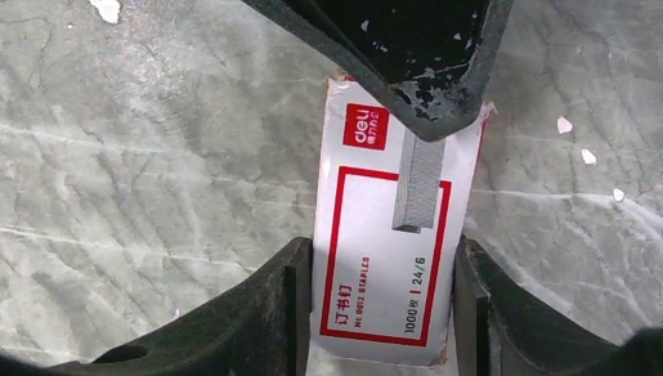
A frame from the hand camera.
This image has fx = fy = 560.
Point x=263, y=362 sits 9.1 cm from the camera.
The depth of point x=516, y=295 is 9.7 cm.
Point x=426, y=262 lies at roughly 13.4 cm from the camera.
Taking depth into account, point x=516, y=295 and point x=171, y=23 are 10.9 cm apart.
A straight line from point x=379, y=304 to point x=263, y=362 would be 5.2 cm long.
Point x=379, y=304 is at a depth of 13.8 cm.
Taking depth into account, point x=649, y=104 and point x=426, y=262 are 7.1 cm apart.
